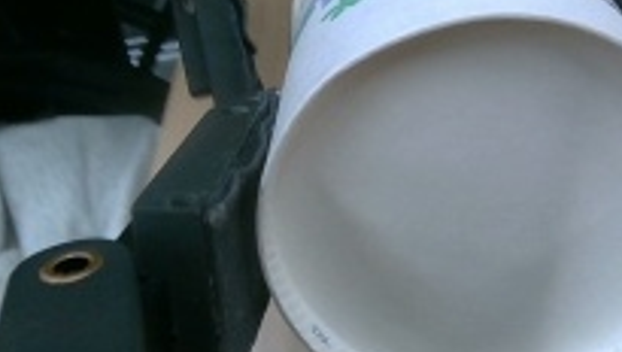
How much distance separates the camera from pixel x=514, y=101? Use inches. About 2.7 inches
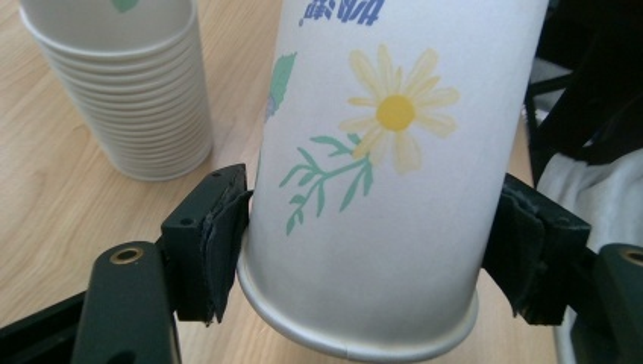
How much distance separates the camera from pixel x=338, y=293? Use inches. About 2.8 inches
